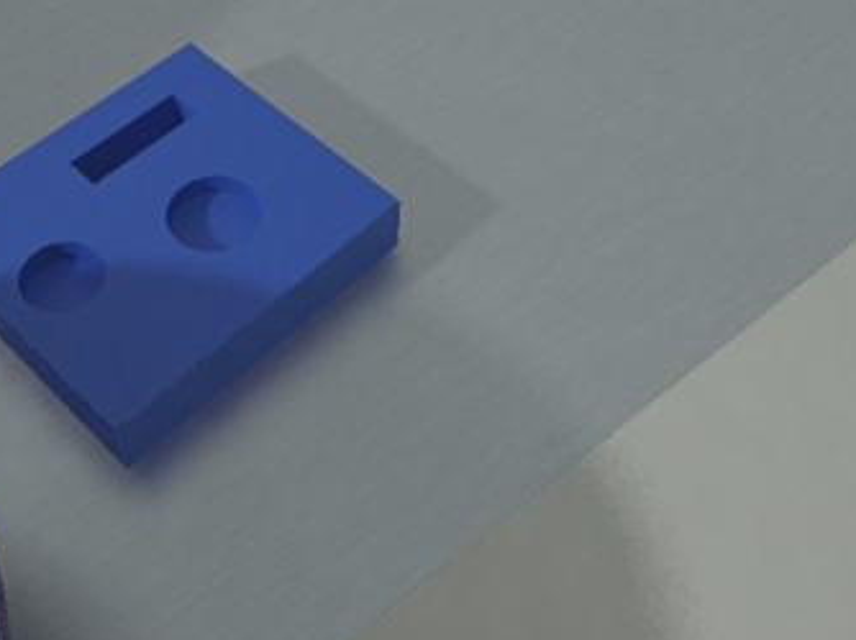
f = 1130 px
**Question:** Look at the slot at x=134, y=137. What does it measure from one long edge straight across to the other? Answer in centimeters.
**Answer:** 1.0

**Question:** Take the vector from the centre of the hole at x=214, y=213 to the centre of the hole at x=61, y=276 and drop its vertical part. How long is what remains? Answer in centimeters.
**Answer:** 4.1

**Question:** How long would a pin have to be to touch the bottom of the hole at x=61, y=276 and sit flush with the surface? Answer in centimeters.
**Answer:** 0.7

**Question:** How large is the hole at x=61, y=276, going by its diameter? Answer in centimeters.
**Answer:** 2.1

